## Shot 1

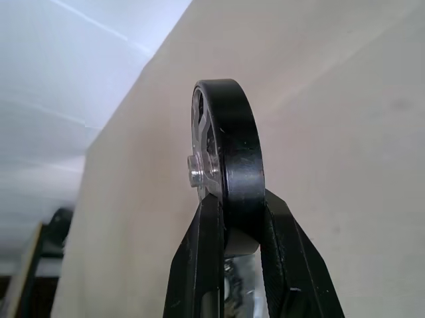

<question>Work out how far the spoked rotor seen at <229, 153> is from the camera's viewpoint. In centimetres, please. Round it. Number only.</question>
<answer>8</answer>
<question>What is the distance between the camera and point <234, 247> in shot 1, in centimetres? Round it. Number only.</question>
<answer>9</answer>
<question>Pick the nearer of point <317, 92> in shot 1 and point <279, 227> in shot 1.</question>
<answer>point <279, 227> in shot 1</answer>
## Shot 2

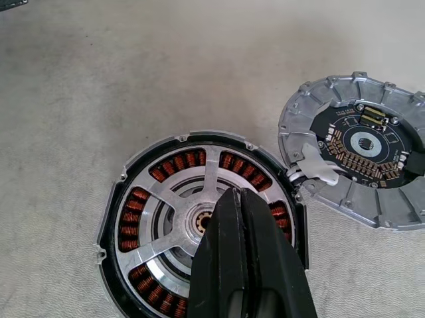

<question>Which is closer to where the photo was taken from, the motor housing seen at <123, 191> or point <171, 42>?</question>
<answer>motor housing seen at <123, 191></answer>
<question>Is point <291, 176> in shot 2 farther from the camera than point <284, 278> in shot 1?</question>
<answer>Yes.</answer>
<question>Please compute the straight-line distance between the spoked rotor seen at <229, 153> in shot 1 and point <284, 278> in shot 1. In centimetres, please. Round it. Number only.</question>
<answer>4</answer>
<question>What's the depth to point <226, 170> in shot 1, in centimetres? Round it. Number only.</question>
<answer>8</answer>
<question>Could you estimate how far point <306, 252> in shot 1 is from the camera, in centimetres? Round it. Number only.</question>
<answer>7</answer>
